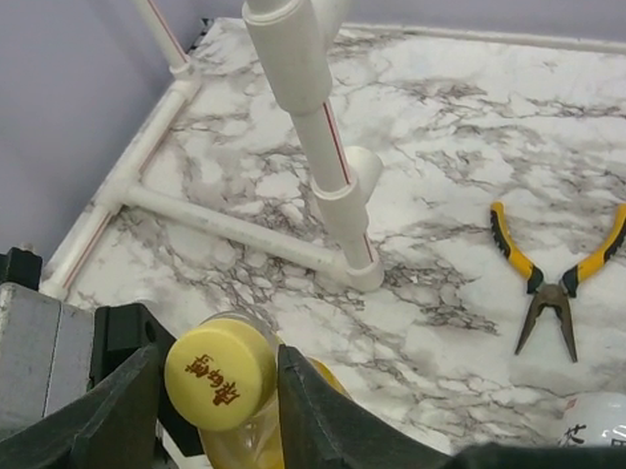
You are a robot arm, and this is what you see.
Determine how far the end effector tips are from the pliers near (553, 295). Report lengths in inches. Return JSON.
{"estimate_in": 15.9}

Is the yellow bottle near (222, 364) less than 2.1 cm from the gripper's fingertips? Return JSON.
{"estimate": true}

